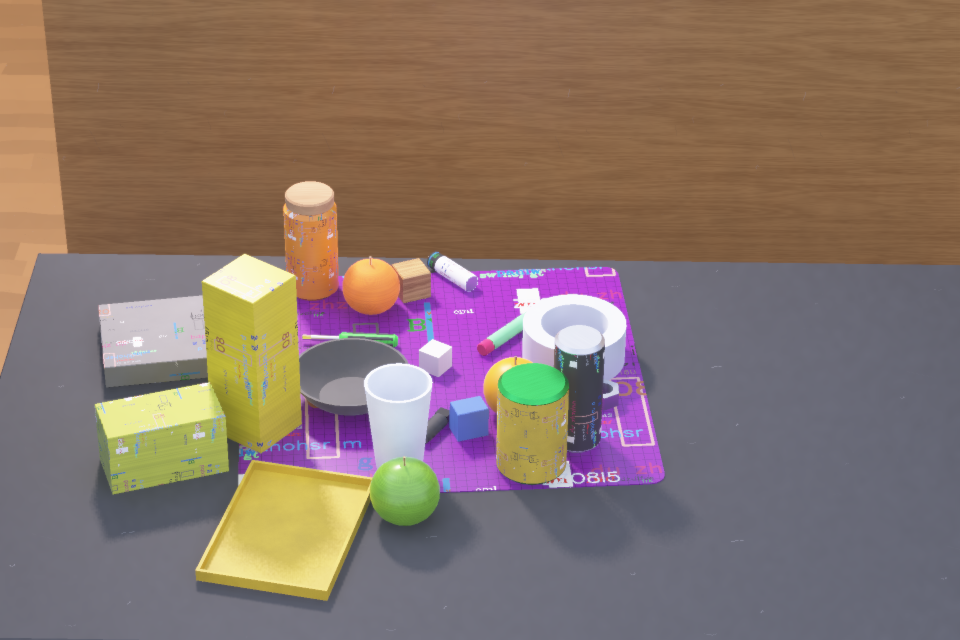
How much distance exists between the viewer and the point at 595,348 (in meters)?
2.493

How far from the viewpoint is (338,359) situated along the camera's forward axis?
2.673 metres

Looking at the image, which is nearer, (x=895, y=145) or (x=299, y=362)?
(x=299, y=362)

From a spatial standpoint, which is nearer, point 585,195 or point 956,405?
point 956,405

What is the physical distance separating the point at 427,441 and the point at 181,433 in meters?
0.266

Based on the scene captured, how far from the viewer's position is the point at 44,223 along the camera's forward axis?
459.7 centimetres

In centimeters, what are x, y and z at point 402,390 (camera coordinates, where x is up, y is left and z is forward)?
(-7.4, 8.2, 252.4)

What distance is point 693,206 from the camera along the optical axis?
309.9cm

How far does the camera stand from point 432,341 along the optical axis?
269.0cm

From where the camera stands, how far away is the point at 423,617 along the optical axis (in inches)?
92.14

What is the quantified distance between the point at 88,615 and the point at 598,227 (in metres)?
1.030

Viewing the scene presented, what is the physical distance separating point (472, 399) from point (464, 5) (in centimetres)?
59.5

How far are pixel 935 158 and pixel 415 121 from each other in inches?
26.12

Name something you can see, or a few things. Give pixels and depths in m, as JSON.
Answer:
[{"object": "can", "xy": [532, 423], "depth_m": 2.466}, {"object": "cup", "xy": [398, 410], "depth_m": 2.461}]

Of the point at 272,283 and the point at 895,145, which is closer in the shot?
the point at 272,283

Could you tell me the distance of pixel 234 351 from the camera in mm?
2503

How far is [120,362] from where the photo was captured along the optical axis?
8.689 feet

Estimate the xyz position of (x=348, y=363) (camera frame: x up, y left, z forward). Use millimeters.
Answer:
(-48, 147, 2674)
